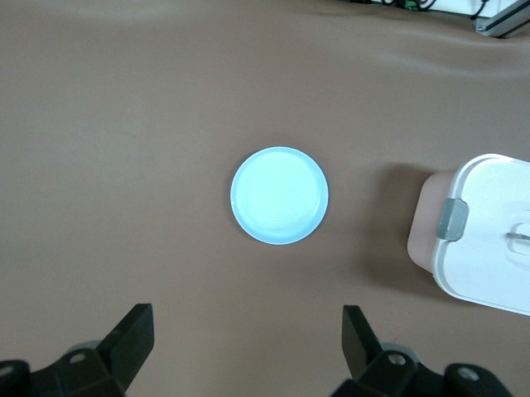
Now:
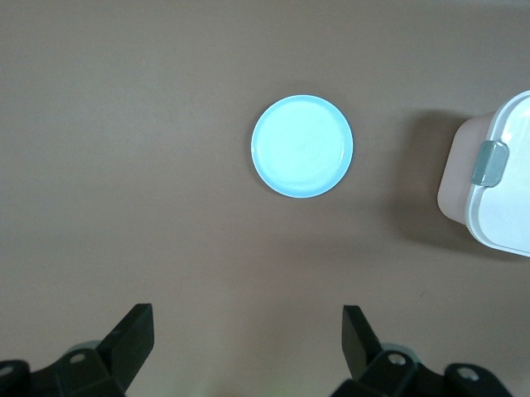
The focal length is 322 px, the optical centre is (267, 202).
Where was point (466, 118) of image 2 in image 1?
[432, 172]
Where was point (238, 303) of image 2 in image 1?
[212, 349]
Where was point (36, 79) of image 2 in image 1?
[18, 121]
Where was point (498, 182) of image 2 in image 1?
[460, 237]
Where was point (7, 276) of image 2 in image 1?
out of view
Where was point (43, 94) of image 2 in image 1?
[24, 135]
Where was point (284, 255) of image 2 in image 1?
[260, 300]
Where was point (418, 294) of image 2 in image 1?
[390, 340]
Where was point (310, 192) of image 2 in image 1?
[287, 239]
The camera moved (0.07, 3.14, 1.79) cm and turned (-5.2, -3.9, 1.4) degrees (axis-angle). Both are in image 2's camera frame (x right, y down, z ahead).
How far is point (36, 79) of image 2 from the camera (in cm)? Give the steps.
In image 1: (18, 121)
Lens distortion: small
Without the rotation = (18, 121) rotated by (5.2, 3.9, -1.4) degrees = (43, 100)
Parallax in y = 100 − 79 = 21 px
Pixels from centre = 100 − 202 = -102 px
Depth = (focal length × move down − pixels from centre × move ahead) / parallax = (322 × 3.14 − (-102) × 1.79) / 21 = (1011.08 − (-182.58)) / 21 = 1193.66 / 21 = 56.8 cm
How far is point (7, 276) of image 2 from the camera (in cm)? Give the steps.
In image 1: out of view, so can't triangulate
Estimated depth ≈ 62.8 cm
